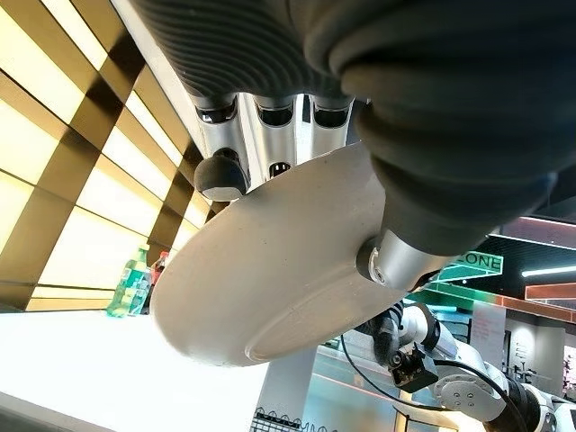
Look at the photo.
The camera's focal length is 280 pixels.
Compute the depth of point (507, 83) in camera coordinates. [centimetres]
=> 4.3 centimetres or so.
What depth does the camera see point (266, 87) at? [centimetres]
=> 9.0 centimetres from the camera.
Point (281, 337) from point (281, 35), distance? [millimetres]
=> Just about 160 millimetres.
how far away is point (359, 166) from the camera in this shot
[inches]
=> 4.1 inches, roughly.
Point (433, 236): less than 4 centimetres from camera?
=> Nope
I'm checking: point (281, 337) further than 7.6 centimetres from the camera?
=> Yep
